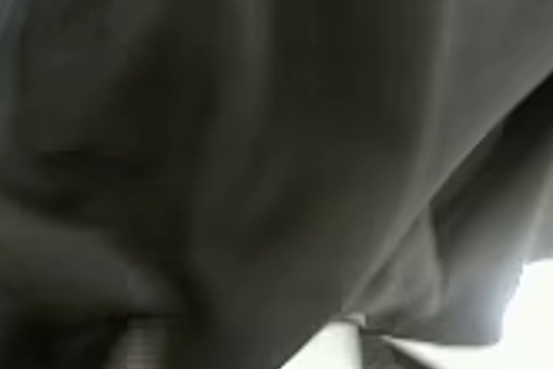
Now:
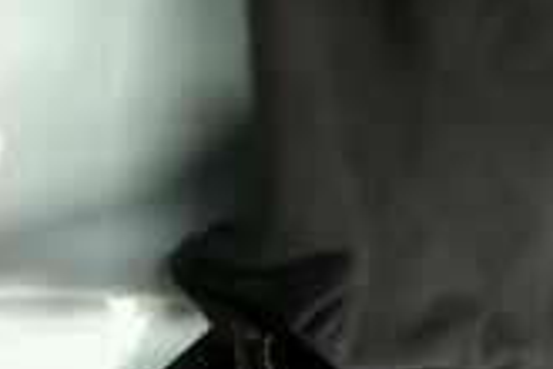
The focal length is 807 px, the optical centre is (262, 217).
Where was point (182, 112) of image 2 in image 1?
out of view
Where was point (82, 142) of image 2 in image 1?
out of view
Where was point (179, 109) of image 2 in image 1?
out of view
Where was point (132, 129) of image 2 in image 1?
out of view
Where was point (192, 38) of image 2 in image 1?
out of view
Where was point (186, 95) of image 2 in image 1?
out of view
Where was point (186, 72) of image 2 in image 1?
out of view
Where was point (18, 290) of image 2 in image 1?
out of view
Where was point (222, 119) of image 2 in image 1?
out of view
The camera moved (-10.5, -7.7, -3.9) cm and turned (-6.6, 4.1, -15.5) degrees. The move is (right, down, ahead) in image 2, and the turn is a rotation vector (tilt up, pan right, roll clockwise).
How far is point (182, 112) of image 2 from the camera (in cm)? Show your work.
Same point in image 1: out of view, so can't triangulate
Depth by eye ≈ 14.3 cm
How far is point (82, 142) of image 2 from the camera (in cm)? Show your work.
Same point in image 1: out of view, so can't triangulate
Depth by eye ≈ 13.6 cm
